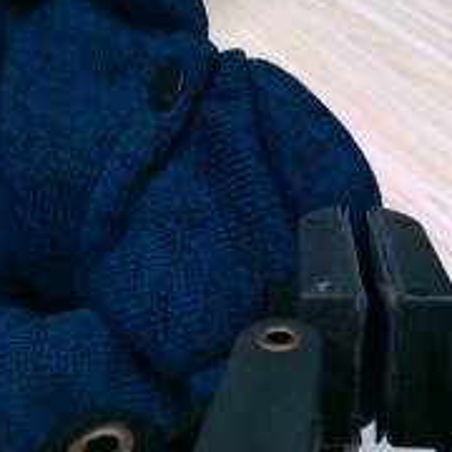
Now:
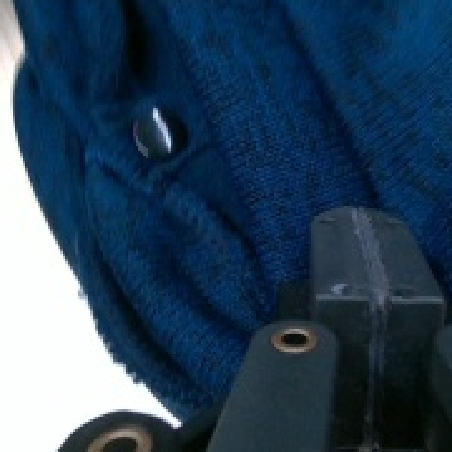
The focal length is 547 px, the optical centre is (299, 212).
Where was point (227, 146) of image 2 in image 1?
moved
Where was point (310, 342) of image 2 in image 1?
on the gripper
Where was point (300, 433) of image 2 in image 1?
on the gripper
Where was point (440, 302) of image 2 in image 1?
on the gripper
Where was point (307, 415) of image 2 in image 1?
on the gripper
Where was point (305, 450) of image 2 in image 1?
on the gripper
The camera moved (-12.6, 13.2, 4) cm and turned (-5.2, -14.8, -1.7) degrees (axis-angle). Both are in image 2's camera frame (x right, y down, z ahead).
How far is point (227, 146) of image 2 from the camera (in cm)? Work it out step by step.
Match in image 1: it moved, so can't triangulate
Depth: about 13.5 cm
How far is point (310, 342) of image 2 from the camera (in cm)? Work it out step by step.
Match in image 1: it moves with the camera, so can't triangulate
Depth: about 7.1 cm
